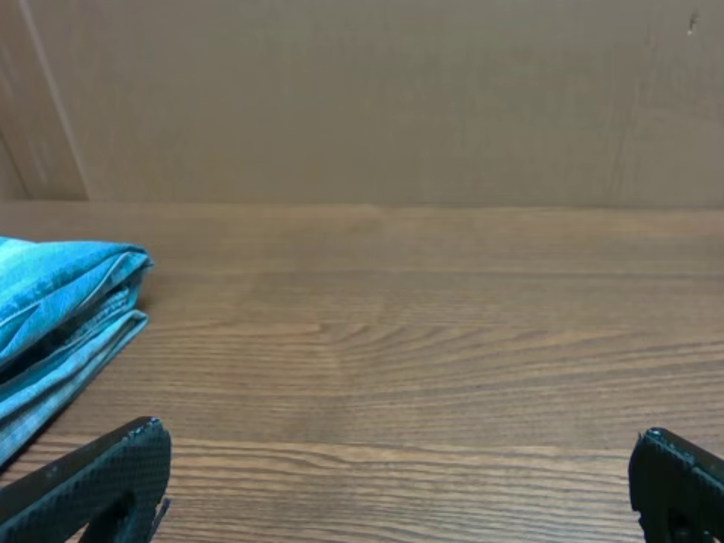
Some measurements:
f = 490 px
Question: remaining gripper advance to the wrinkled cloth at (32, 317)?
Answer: 7 in

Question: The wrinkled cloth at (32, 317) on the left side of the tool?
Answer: Yes

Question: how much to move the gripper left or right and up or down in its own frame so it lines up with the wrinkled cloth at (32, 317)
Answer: Left by 9 in / down by 3 in

